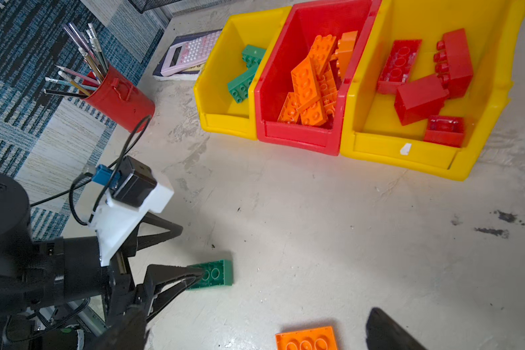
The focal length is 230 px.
Which is farther from the fingertips of the gripper in this image, the orange lego near (307, 347) or the green brick near (218, 270)?
the green brick
in the image, relative to the yellow bin near (376, 139), is the green brick near (218, 270) left or right?
left
Going by the picture alone, is the yellow bin near (376, 139) up or down from the orange lego near (307, 347)? One word.
up
